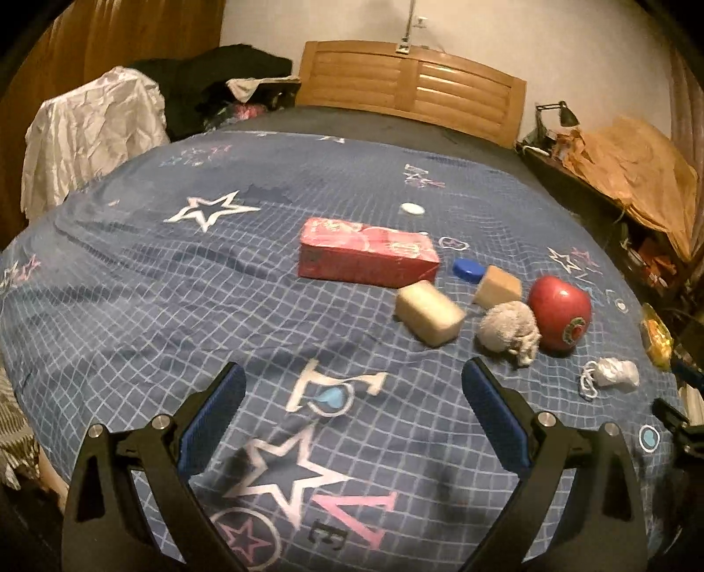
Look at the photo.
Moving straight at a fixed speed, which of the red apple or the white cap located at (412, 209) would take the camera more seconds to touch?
The white cap
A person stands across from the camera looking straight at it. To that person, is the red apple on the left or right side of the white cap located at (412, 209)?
Left
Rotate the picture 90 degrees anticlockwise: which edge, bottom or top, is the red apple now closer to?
Top
